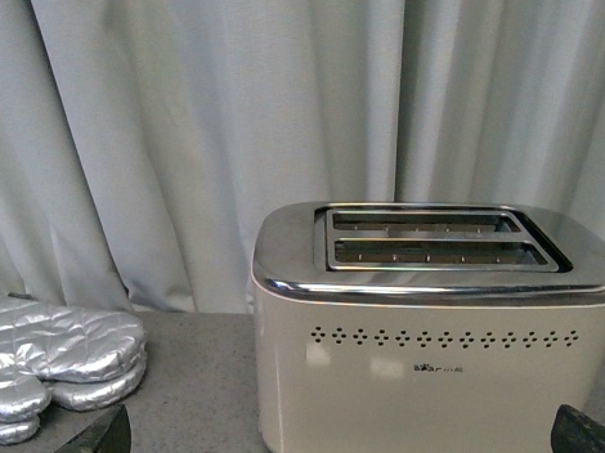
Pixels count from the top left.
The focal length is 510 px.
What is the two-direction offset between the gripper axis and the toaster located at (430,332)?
7.9cm to the right, 10.6cm down
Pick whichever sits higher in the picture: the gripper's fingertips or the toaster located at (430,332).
the toaster located at (430,332)
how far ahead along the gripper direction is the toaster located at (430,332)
19.2cm
